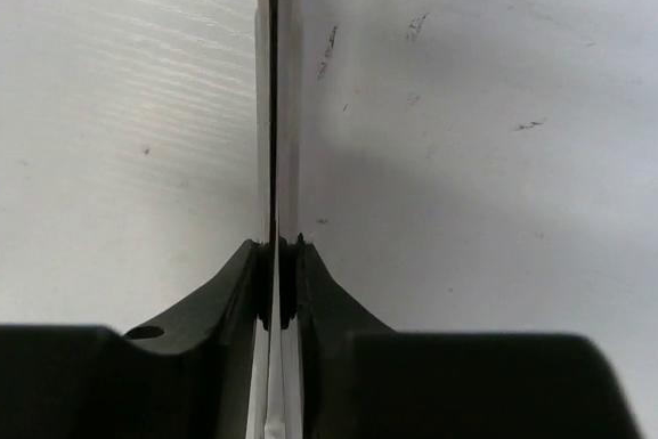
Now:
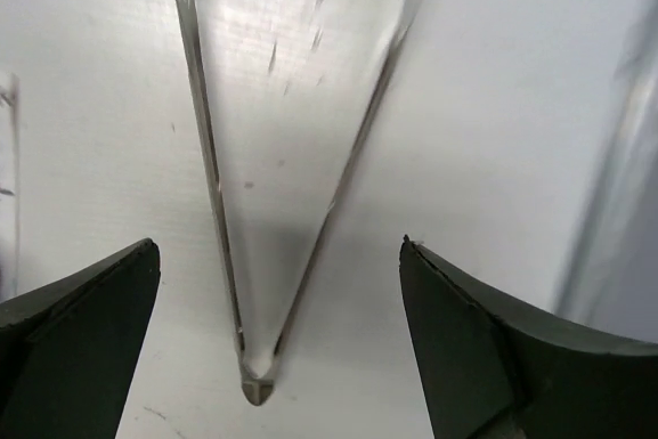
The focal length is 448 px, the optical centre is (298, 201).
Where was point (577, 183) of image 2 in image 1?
out of view
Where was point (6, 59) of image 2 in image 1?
out of view
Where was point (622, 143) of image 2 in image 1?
out of view
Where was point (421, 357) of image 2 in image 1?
on the gripper
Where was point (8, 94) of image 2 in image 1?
out of view
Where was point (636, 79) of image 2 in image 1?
out of view
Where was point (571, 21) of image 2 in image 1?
out of view
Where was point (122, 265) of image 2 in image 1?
on the gripper
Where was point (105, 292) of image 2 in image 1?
on the gripper
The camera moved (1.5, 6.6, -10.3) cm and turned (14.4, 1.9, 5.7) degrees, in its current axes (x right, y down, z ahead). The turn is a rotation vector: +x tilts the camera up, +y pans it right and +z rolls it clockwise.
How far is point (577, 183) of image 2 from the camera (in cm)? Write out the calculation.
In image 1: out of view, so can't triangulate
Depth by eye ≈ 25.3 cm
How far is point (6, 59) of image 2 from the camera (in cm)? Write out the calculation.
In image 1: out of view, so can't triangulate
Depth by eye ≈ 23.5 cm
